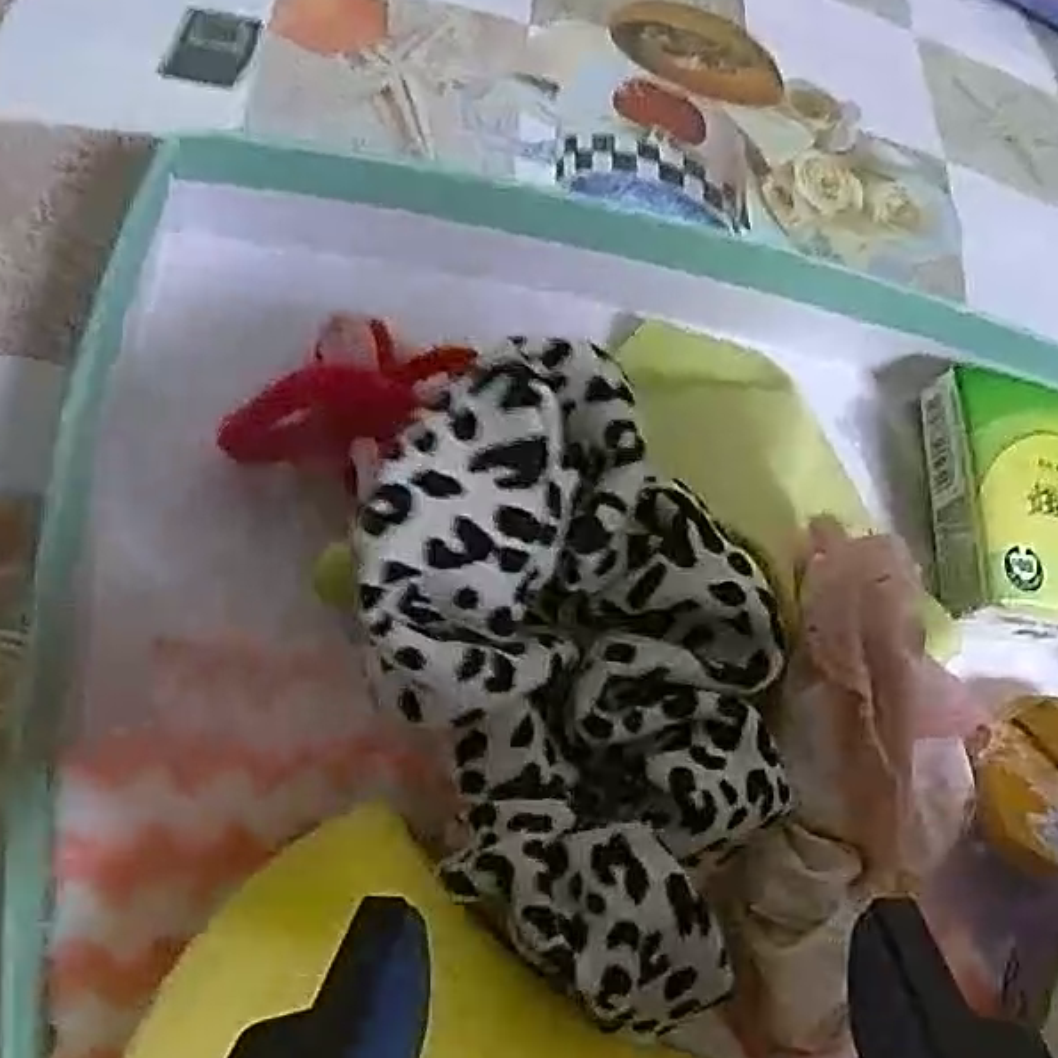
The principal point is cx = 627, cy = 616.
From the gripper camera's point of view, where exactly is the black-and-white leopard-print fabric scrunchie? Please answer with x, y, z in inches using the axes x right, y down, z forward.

(-0.4, -0.2, 5.8)

